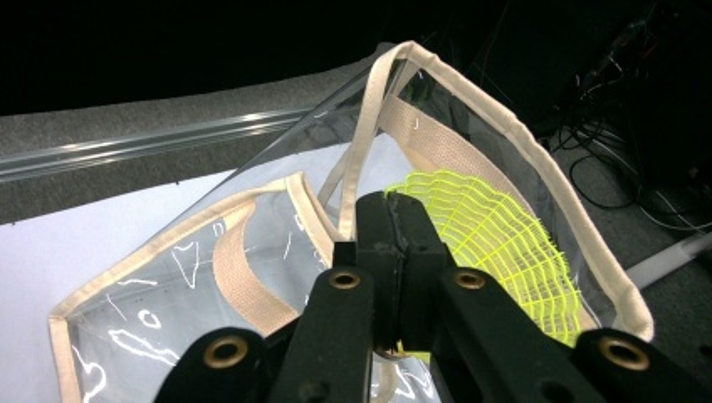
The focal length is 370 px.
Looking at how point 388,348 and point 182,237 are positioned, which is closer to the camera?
point 388,348

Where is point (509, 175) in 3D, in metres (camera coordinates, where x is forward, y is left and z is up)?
(0.211, -0.089, 0.015)

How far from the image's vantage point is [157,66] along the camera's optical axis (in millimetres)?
1058

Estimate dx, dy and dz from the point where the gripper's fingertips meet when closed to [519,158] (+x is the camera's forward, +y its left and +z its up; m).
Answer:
(0.084, -0.080, 0.029)

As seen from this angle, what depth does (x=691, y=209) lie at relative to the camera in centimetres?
142.1

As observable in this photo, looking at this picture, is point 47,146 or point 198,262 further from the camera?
point 47,146

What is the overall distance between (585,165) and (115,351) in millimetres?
1671

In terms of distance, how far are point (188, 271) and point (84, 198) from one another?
952 millimetres

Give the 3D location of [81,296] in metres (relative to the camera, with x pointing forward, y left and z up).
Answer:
(0.246, 0.186, -0.065)

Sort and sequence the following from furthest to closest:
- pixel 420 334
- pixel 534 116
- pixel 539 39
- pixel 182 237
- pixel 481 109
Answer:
pixel 534 116, pixel 539 39, pixel 182 237, pixel 481 109, pixel 420 334

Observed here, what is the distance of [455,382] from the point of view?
0.222 feet

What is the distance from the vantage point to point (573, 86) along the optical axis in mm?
1389

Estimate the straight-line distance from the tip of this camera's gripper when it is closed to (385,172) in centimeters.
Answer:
30.5

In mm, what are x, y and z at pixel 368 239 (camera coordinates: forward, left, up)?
(88, -3, -9)

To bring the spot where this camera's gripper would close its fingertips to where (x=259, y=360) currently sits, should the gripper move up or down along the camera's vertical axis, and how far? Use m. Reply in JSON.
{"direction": "down", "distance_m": 0.018}

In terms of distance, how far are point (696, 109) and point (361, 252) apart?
164.8 centimetres

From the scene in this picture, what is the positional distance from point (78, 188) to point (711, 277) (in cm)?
206.4

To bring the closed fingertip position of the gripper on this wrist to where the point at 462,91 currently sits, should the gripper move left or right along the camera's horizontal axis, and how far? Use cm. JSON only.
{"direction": "right", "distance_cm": 5.2}

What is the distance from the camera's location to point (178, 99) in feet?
4.11

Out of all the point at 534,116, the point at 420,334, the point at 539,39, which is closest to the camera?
the point at 420,334

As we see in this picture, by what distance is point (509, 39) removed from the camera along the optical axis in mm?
1355

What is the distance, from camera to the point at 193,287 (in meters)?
0.30

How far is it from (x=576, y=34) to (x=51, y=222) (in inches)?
57.00

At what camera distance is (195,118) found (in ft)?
4.02

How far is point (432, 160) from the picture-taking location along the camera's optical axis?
0.24 m

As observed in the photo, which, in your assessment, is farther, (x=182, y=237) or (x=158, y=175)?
(x=158, y=175)
